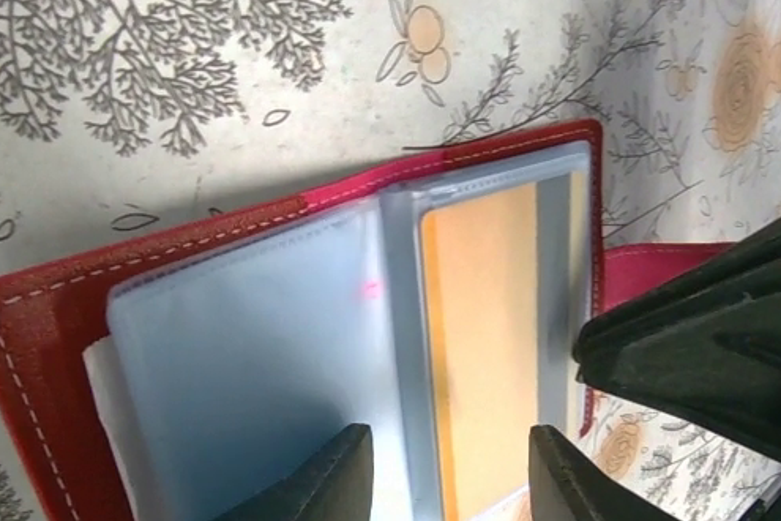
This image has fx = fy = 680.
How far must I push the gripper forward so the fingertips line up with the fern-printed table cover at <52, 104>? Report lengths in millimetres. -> 13 millimetres
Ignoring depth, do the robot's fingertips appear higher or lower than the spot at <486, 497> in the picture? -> higher
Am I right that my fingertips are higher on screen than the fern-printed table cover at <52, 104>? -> no
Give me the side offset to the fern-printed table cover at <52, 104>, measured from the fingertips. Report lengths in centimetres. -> 6.1 centimetres to the left
